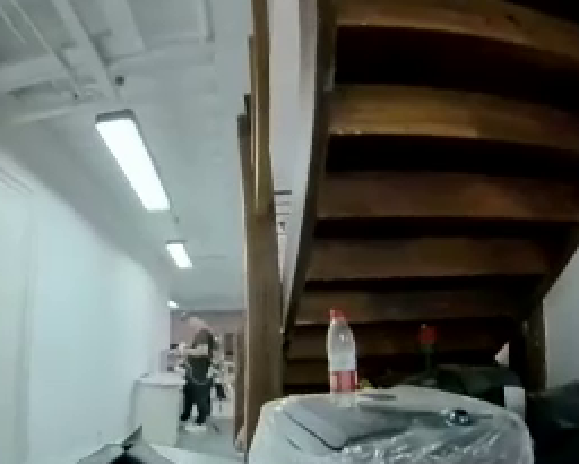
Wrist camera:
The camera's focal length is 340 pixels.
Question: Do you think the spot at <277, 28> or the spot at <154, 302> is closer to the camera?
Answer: The spot at <277, 28> is closer to the camera.

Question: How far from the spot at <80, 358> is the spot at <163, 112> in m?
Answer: Estimated: 1.78 m.

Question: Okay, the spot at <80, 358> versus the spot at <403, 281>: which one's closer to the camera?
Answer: The spot at <403, 281> is nearer.

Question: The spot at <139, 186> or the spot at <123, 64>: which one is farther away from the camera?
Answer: Looks like the spot at <139, 186>.

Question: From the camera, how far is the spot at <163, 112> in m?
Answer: Looks like 1.90 m.

